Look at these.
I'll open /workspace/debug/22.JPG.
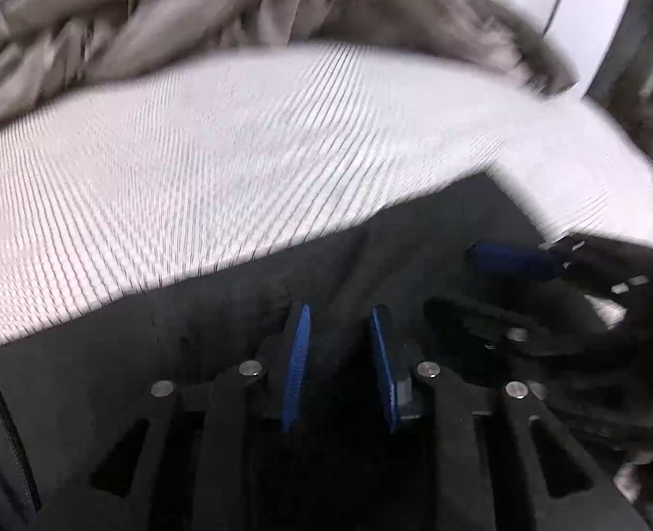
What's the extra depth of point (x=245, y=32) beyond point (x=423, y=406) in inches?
About 11.6 inches
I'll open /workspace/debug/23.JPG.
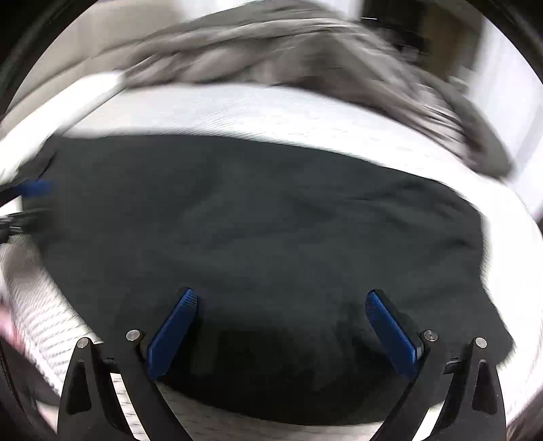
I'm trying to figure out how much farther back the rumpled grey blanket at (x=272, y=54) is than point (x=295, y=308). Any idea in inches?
About 12.2 inches
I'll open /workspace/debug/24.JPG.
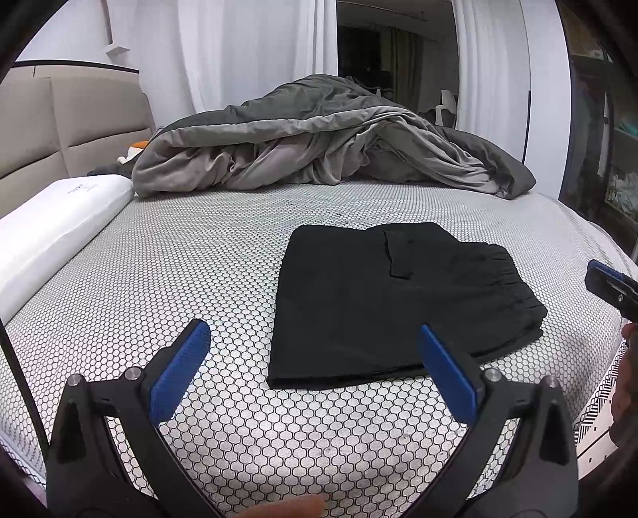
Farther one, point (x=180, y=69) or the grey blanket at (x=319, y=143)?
Point (x=180, y=69)
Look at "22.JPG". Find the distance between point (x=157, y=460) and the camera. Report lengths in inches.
About 1.8 inches
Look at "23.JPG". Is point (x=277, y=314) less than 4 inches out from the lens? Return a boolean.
False
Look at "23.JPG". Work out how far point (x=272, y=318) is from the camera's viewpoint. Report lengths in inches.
About 5.4 inches
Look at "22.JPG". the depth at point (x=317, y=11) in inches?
About 14.3 inches
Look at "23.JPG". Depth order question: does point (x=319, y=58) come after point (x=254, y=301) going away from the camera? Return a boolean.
True
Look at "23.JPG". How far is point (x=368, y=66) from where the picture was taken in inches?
About 16.7 inches
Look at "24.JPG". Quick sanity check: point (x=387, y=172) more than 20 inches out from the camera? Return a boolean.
True
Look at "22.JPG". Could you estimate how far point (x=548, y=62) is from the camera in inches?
About 17.8 inches
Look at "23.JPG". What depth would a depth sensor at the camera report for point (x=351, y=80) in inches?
About 18.2 inches
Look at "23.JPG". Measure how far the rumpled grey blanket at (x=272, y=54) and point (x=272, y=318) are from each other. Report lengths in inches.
About 25.6 inches
